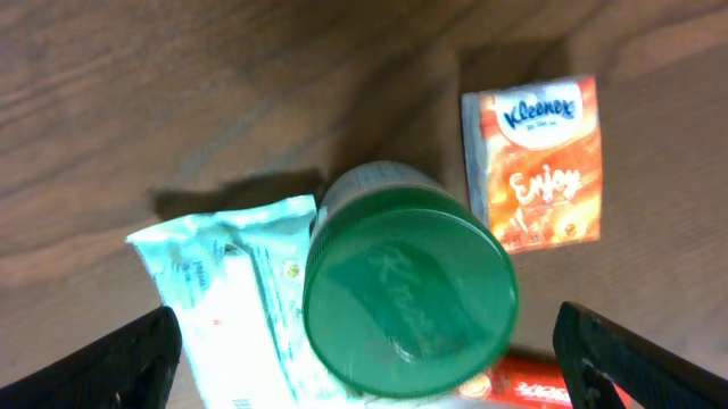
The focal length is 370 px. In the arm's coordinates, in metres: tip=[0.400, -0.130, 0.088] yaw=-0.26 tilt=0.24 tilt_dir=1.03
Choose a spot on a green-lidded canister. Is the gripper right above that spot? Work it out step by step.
Green-lidded canister: at (411, 293)
Spot straight below the gripper: (356, 308)
Offset right in the image ≈ 0.015 m
Offset up in the image ≈ 0.004 m
Image right, in the arm's axes = (cos(yaw), sin(yaw)) = (cos(-0.26), sin(-0.26)) = (0.966, -0.257)
Image up, in the arm's axes = (-sin(yaw), cos(yaw)) = (0.257, 0.966)
Move = offset right * image right + offset up * image up = 0.015 * (0.966, -0.257) + 0.004 * (0.257, 0.966) = (0.016, 0.000) m
New position = tip + move = (0.400, -0.130) + (0.016, 0.000) = (0.416, -0.130) m
Distance to move = sqrt(0.016^2 + 0.000^2) = 0.016 m
Lined up (within 0.02 m)? 0.016 < 0.02, so yes
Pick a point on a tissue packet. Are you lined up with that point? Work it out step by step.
Tissue packet: at (531, 134)
Spot straight below the gripper: (356, 308)
Offset right in the image ≈ 0.075 m
Offset up in the image ≈ 0.050 m
Image right, in the arm's axes = (cos(yaw), sin(yaw)) = (cos(-0.26), sin(-0.26)) = (0.966, -0.257)
Image up, in the arm's axes = (-sin(yaw), cos(yaw)) = (0.257, 0.966)
Move = offset right * image right + offset up * image up = 0.075 * (0.966, -0.257) + 0.050 * (0.257, 0.966) = (0.085, 0.029) m
New position = tip + move = (0.400, -0.130) + (0.085, 0.029) = (0.485, -0.101) m
Distance to move = sqrt(0.085^2 + 0.029^2) = 0.090 m
Lined up (within 0.02 m)? 0.090 >= 0.02, so no
